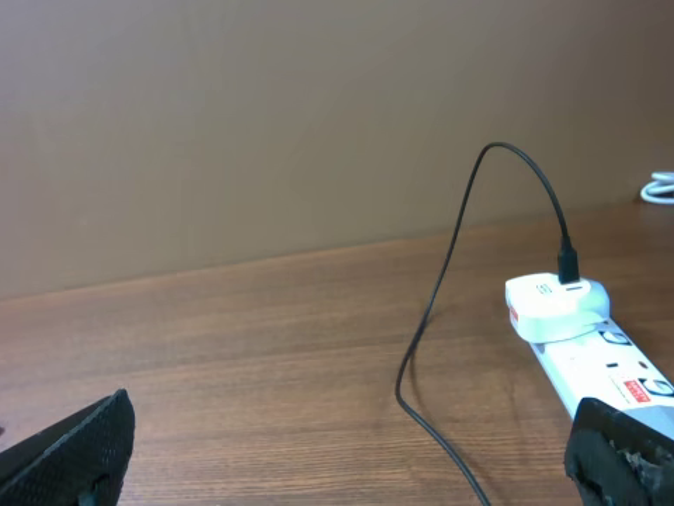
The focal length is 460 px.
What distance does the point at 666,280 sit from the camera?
411 mm

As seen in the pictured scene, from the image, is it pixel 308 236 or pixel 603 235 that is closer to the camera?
pixel 603 235

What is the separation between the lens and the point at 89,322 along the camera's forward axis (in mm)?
596

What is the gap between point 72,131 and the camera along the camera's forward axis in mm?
611

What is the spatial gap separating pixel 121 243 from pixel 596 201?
66.3 centimetres

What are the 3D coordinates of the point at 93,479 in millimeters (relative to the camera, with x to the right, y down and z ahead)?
(-44, 41, 83)

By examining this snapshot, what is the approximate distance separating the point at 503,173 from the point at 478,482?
0.410 metres

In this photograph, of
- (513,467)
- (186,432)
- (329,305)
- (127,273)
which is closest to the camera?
(513,467)

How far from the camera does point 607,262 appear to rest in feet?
1.506

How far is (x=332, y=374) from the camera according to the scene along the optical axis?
1.305 ft

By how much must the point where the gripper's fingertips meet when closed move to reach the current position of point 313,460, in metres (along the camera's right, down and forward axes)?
(-0.019, 0.111, 0.224)

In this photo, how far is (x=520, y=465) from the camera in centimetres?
27.9

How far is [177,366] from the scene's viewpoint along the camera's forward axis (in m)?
0.461

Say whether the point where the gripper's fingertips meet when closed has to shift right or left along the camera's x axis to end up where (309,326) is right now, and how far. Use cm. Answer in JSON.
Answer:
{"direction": "left", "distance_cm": 3.1}

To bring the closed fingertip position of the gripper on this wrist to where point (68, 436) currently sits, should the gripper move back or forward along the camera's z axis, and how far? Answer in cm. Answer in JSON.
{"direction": "back", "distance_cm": 2.0}

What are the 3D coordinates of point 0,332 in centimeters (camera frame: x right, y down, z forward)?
(-45.7, 10.8, 62.9)

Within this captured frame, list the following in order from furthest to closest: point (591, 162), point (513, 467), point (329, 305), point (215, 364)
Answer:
point (591, 162) → point (329, 305) → point (215, 364) → point (513, 467)

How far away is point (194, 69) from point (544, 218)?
47.8 cm

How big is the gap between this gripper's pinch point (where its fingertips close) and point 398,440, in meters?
0.248

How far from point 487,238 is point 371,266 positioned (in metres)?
0.151

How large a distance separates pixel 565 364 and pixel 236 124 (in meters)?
0.465

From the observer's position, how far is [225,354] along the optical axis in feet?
1.510

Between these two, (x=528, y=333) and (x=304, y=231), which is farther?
(x=304, y=231)

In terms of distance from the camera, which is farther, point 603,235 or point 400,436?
point 603,235

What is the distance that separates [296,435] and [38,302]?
547 millimetres

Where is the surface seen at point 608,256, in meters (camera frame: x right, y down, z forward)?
(0.287, 0.004, 0.469)

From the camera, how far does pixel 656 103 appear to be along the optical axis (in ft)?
1.724
